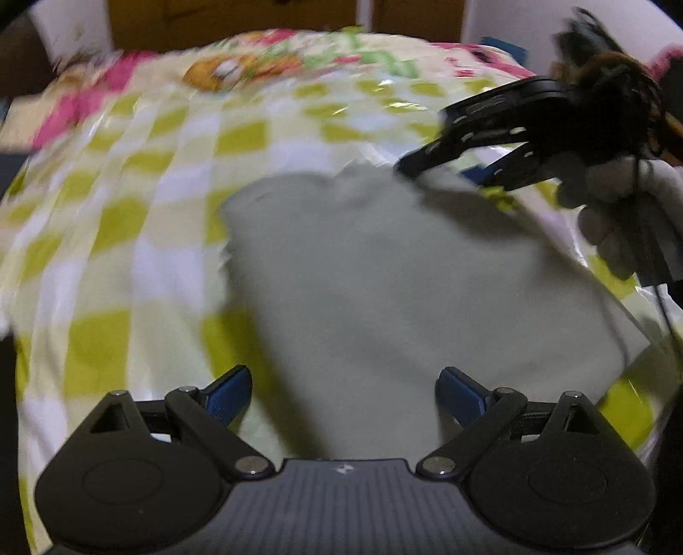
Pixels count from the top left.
The camera sees the spot at x=284, y=125 at a depth of 0.288 metres.
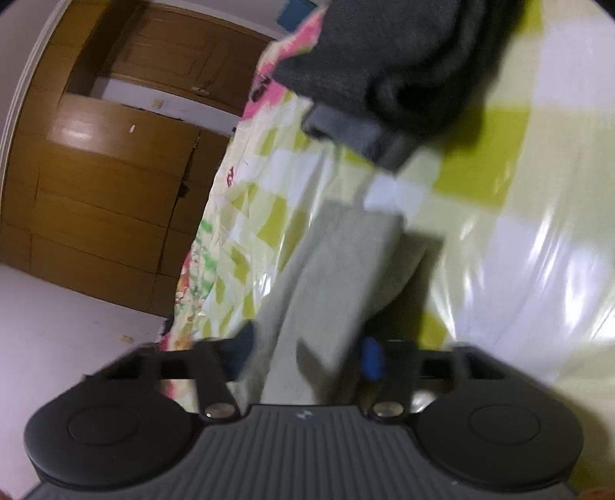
The camera sees the spot at x=266, y=258 at a depth of 0.316 metres.
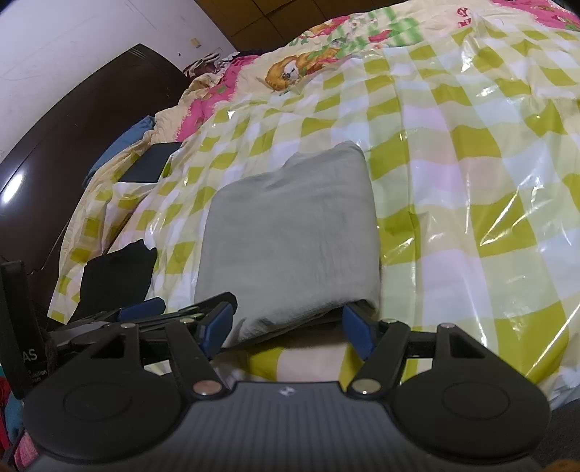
The camera sees the spot at x=443, y=164 at a depth of 0.230 metres.
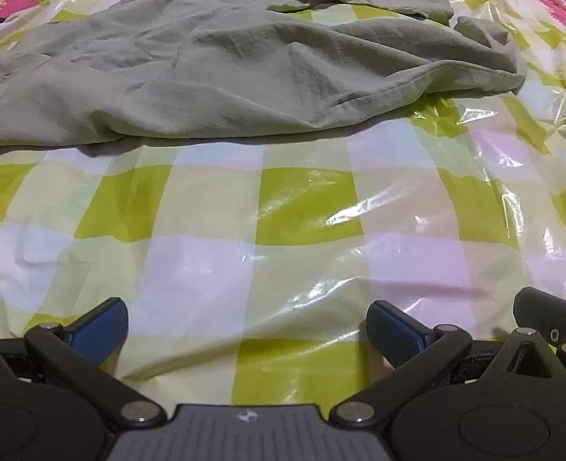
The camera sees the spot at x=107, y=231 at a depth of 0.185 metres.
